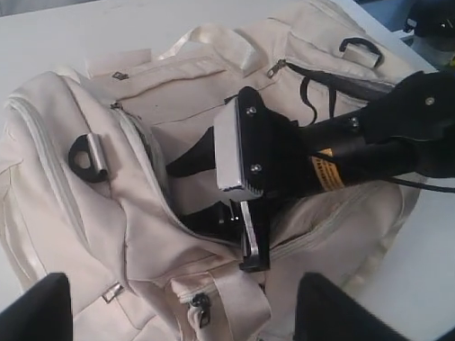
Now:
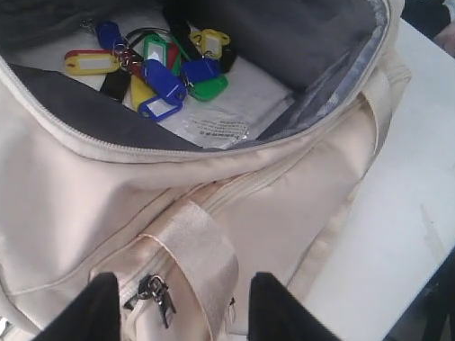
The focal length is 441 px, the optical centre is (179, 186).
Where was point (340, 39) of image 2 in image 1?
hidden
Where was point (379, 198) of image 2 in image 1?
[420, 254]
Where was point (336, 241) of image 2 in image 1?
[372, 282]
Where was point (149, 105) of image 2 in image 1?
hidden
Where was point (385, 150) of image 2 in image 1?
[434, 216]
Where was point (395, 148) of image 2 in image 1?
[444, 215]
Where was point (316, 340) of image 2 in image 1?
on the gripper
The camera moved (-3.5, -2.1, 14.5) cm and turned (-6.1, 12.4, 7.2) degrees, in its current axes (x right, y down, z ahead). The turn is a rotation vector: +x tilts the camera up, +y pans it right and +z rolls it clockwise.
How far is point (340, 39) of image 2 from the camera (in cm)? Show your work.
In image 1: hidden, so can't triangulate
Depth by eye ~ 40.0 cm
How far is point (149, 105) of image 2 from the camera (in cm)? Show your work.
In image 1: hidden, so can't triangulate
Depth by eye ~ 37.2 cm
